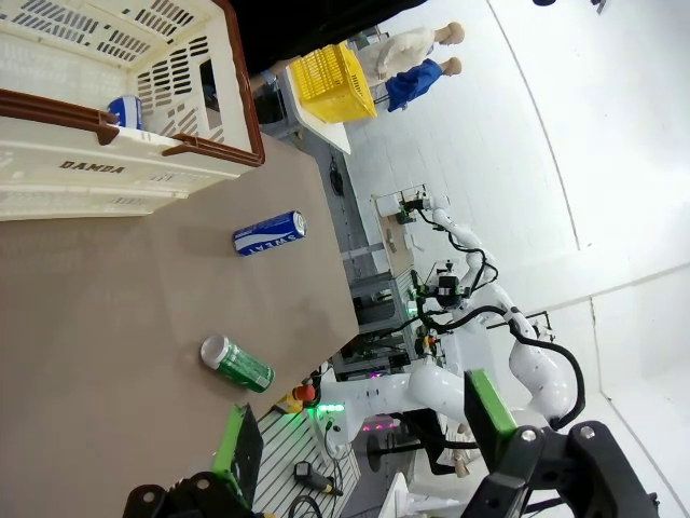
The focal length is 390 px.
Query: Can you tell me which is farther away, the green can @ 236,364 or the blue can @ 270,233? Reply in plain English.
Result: The blue can is the more distant one.
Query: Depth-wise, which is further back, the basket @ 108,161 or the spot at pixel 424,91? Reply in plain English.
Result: The more distant is the spot at pixel 424,91.
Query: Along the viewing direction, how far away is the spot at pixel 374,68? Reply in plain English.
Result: It's about 2.252 m away.
